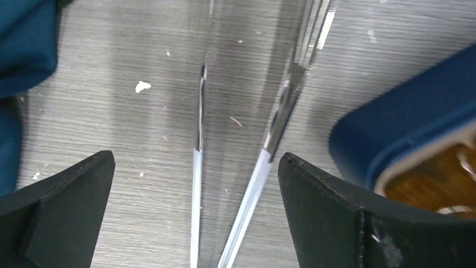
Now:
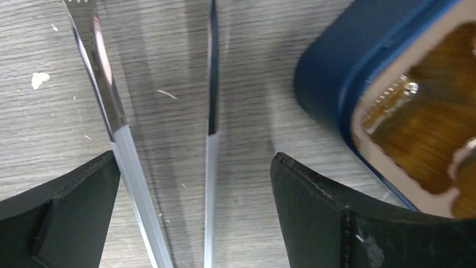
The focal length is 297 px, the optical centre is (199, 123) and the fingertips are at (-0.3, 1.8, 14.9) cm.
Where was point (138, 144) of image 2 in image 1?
[203, 152]
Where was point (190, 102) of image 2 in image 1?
[251, 131]
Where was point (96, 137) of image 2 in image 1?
[172, 139]
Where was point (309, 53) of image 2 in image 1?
[346, 120]
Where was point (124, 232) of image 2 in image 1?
[167, 214]
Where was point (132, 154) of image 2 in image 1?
[200, 160]
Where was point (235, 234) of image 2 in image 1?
[252, 235]
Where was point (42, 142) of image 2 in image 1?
[127, 133]
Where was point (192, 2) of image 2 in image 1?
[275, 62]
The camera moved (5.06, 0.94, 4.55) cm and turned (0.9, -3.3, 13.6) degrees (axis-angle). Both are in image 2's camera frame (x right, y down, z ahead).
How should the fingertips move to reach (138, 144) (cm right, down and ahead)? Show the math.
Same point in image 1: (203, 152)
Lens distortion: small
With the camera's turn undone = (203, 152) rotated by (-0.9, 3.3, -13.6) degrees = (227, 153)
Disparity in x = 227 - 138 = 89 px
Pixels from centre = 227 - 199 = 28 px
Depth = (focal length · move right - pixels from centre · move ahead) / disparity = (297 · 5.06 - 28 · 4.55) / 89 = (1502.82 - 127.4) / 89 = 1375.42 / 89 = 15.5 cm
Right of the camera = (x - centre x) · depth / focal length = (138 - 199) · 15.5 / 297 = -3.2 cm
Down from the camera = (y - centre y) · depth / focal length = (144 - 123) · 15.5 / 297 = 1.1 cm
Offset = (right, down, depth) - fingertips = (-3.2, 1.1, 15.5) - (-0.3, 1.8, 14.9) = (-2.9, -0.7, 0.6) cm
Is that point where the fingertips would close? maybe
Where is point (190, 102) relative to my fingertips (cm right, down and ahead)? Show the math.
Same point in image 1: (251, 131)
Lens distortion: small
With the camera's turn undone = (251, 131) rotated by (-0.9, 3.3, -13.6) degrees = (270, 121)
Disparity in x = 270 - 190 = 80 px
Pixels from centre = 270 - 199 = 71 px
Depth = (focal length · move right - pixels from centre · move ahead) / disparity = (297 · 5.06 - 71 · 4.55) / 80 = (1502.82 - 323.05) / 80 = 1179.77 / 80 = 14.7 cm
Right of the camera = (x - centre x) · depth / focal length = (190 - 199) · 14.7 / 297 = -0.4 cm
Down from the camera = (y - centre y) · depth / focal length = (102 - 123) · 14.7 / 297 = -1.0 cm
Offset = (right, down, depth) - fingertips = (-0.4, -1.0, 14.7) - (-0.3, 1.8, 14.9) = (-0.1, -2.8, -0.2) cm
Is that point where the fingertips would close? no
